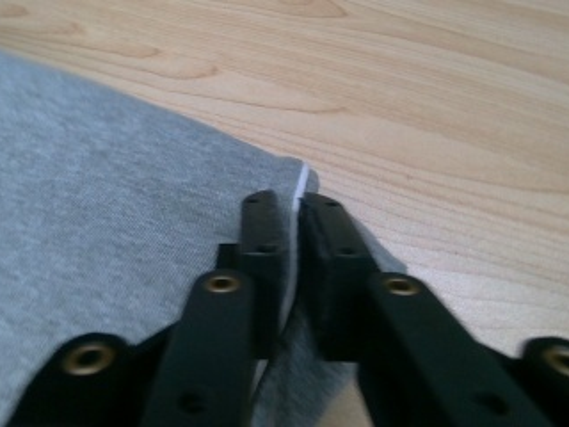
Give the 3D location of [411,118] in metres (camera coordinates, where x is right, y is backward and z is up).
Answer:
(0.057, -0.179, 0.043)

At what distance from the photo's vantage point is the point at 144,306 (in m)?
0.12

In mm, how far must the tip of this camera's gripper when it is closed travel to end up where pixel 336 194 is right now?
54

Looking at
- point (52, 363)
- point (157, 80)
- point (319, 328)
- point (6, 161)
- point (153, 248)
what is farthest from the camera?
point (157, 80)

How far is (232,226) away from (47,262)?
6.9cm

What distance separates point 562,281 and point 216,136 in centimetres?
14.6

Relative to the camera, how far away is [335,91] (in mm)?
184

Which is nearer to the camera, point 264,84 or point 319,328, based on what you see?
point 319,328

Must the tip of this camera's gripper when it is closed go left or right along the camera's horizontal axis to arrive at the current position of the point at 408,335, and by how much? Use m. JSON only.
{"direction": "right", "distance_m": 0.018}

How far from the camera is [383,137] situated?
0.569ft

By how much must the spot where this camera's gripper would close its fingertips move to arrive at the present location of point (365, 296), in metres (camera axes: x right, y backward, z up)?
(0.015, 0.036, -0.010)

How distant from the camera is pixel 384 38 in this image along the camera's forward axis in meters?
0.20

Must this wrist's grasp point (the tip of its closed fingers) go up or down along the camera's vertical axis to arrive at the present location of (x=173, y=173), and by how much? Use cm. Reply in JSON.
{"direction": "up", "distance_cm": 2.3}

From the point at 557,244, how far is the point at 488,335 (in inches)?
1.89

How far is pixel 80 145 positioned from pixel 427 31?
18.0 cm

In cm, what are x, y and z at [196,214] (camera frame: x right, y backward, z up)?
(-3.5, -15.1, 0.0)

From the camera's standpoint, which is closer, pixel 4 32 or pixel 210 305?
pixel 210 305

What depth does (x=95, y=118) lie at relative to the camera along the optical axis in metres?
0.17

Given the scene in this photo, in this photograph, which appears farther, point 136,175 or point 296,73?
point 296,73

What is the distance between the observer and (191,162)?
16.4 cm

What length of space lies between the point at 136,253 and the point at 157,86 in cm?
8.8

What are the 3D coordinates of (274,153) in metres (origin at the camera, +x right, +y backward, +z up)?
(-0.005, -0.167, 0.026)

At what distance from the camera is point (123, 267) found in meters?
0.14

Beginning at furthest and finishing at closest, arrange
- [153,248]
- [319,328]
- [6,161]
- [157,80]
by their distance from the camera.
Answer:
[157,80], [6,161], [153,248], [319,328]

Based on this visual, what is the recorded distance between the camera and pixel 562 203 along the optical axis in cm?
16.3

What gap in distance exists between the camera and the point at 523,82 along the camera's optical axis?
7.48 inches

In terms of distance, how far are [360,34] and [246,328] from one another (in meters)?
0.18
